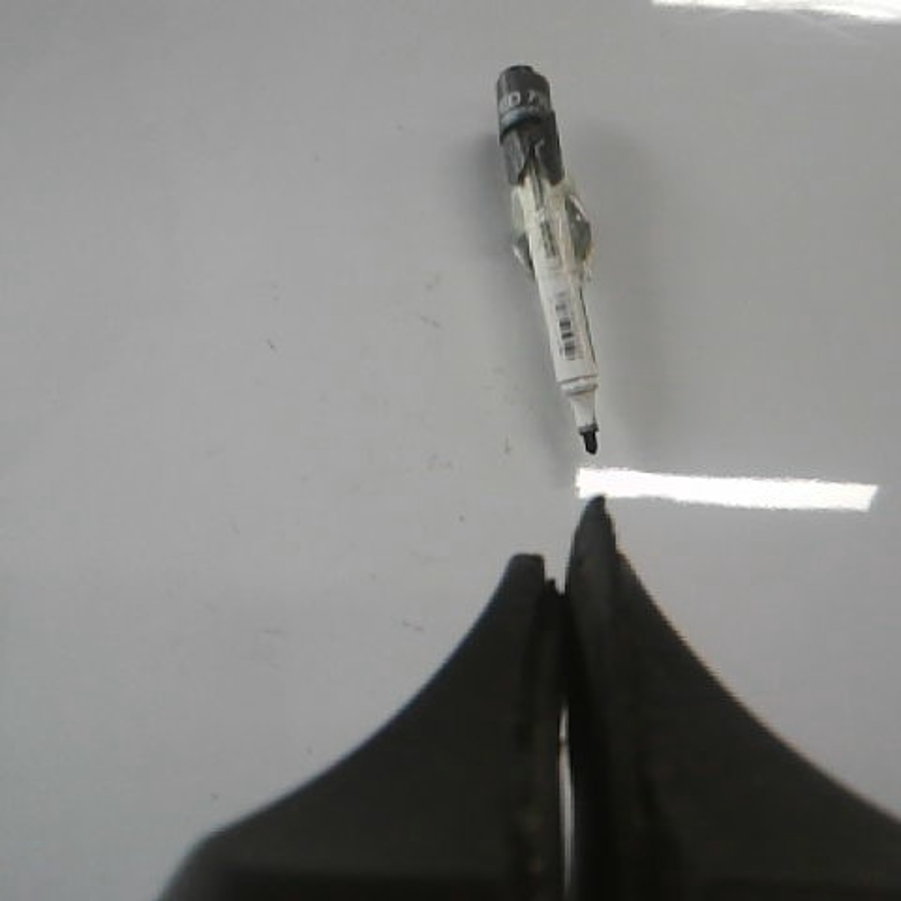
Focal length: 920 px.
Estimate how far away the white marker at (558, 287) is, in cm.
32.4
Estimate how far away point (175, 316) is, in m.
0.335
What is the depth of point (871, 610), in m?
0.336
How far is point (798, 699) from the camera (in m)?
0.330
